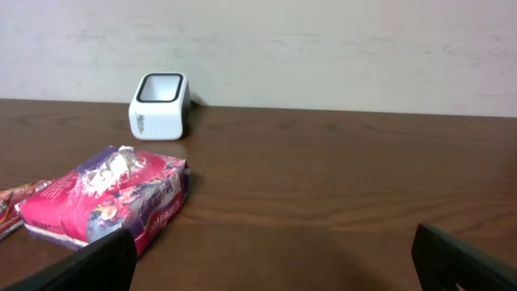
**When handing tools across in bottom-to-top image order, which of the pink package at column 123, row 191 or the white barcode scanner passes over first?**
The pink package

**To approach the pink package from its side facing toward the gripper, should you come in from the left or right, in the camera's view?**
Right

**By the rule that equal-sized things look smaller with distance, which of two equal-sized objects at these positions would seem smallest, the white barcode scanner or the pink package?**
The white barcode scanner

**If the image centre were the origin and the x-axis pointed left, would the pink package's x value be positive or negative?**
Positive

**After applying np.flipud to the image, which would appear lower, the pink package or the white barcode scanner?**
The white barcode scanner

